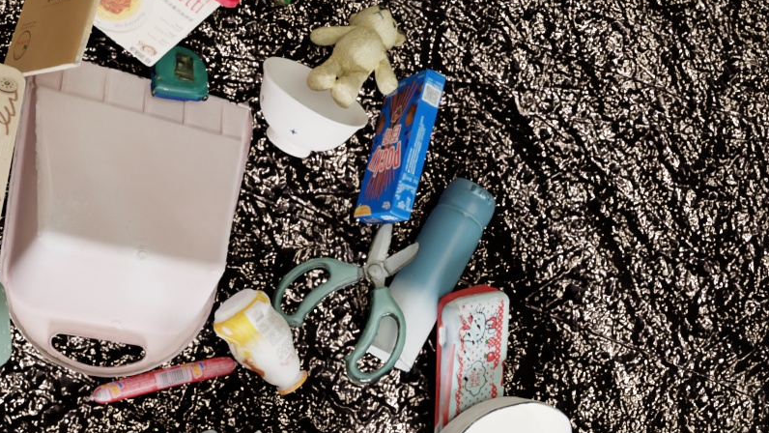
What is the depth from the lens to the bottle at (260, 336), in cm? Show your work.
Opposite edges: (229, 297), (296, 388)
Real size across the view ≈ 11.3 cm
Size in pixels = √((296 - 229)² + (388 - 297)²) = 113 px
Focal length ≈ 890 px
Distance from the camera = focal length · real size / size in pixels = 890 · 11.3 / 113 = 89.0 cm
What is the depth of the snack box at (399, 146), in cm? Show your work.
Opposite edges: (419, 72), (379, 224)
Real size across the view ≈ 16.6 cm
Size in pixels = √((419 - 379)² + (224 - 72)²) = 157 px
Distance from the camera = focal length · real size / size in pixels = 890 · 16.6 / 157 = 94.1 cm
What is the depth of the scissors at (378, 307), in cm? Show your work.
Opposite edges: (390, 223), (293, 326)
Real size across the view ≈ 14.7 cm
Size in pixels = √((390 - 293)² + (326 - 223)²) = 141 px
Distance from the camera = focal length · real size / size in pixels = 890 · 14.7 / 141 = 92.8 cm
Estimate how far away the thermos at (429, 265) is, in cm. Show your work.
Opposite edges: (477, 184), (383, 359)
Real size across the view ≈ 21.8 cm
Size in pixels = √((477 - 383)² + (359 - 184)²) = 199 px
Distance from the camera = focal length · real size / size in pixels = 890 · 21.8 / 199 = 97.5 cm
